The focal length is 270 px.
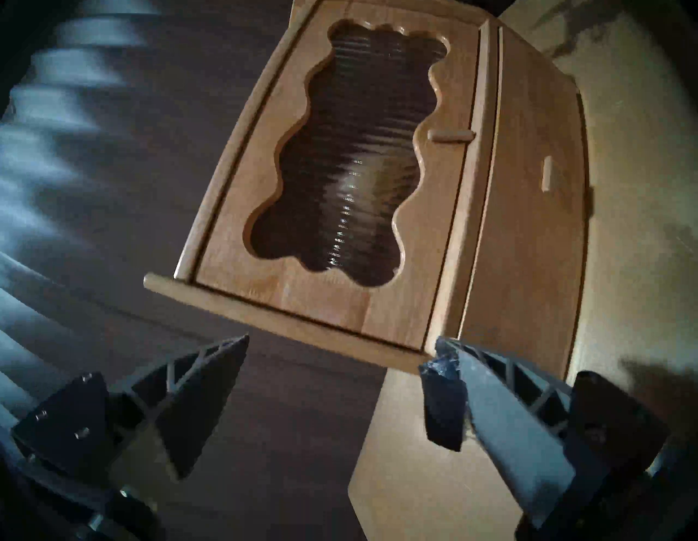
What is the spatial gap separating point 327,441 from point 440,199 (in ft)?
3.64

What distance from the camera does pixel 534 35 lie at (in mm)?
384

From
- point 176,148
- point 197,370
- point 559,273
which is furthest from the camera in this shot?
point 176,148

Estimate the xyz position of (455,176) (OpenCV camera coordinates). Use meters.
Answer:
(0.100, -0.084, 0.234)

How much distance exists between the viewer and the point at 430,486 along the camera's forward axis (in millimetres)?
336

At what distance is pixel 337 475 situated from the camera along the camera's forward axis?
1.02 m

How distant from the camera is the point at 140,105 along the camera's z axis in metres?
0.94

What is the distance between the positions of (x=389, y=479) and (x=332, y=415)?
66.2 cm

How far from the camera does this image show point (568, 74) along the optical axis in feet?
1.01

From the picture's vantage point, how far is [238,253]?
23.4cm

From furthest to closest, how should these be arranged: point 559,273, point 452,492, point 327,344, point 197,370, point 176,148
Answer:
point 176,148 → point 452,492 → point 559,273 → point 327,344 → point 197,370

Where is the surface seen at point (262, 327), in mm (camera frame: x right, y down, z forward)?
(-68, 48, 214)

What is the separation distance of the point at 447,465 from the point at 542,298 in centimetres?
26.1

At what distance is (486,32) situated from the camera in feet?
0.79

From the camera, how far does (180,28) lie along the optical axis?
0.93 meters

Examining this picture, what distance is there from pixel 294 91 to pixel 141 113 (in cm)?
116.1

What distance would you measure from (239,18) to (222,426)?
5.729ft

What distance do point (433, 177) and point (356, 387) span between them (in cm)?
99.9

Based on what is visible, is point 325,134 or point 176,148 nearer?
point 325,134

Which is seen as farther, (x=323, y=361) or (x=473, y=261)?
(x=323, y=361)

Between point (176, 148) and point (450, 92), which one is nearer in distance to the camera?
point (450, 92)

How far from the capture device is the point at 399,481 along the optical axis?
0.40 meters

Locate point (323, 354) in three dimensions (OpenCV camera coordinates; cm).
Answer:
(-8.7, 33.8, 104.1)
